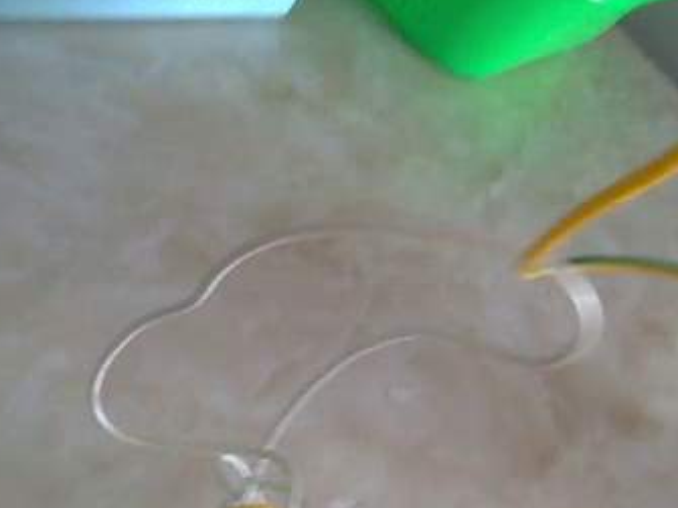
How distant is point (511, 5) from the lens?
1.270 feet

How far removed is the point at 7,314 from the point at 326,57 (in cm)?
21.8

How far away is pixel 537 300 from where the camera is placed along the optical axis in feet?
1.190

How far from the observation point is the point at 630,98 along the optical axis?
0.556 m

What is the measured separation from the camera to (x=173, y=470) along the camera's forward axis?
234 millimetres

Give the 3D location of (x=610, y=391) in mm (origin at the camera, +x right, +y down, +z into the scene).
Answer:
(121, 62, 347)

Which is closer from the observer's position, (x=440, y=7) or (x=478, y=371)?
(x=478, y=371)

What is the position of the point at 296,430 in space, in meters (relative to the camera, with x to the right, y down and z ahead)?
(-0.013, 0.057, 0.261)

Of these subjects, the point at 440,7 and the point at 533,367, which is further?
the point at 440,7

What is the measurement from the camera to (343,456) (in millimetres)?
263

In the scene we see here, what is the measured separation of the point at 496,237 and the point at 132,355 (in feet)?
0.629

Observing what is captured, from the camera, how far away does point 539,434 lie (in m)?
0.311

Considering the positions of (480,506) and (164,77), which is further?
(164,77)

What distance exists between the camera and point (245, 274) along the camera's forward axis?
291 millimetres

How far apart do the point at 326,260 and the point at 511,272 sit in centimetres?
9.9

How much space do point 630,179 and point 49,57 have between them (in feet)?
1.023

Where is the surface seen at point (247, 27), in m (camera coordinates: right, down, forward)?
(-0.043, -0.108, 0.384)

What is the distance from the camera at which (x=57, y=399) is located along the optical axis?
0.231 m

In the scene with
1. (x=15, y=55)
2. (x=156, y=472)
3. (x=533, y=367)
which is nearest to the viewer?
(x=156, y=472)

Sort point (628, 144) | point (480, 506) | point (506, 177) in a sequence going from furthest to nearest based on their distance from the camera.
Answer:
point (628, 144), point (506, 177), point (480, 506)

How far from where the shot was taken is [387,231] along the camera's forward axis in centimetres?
34.1

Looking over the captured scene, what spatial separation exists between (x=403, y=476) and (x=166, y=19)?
0.220 metres

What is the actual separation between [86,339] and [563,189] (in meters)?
0.282
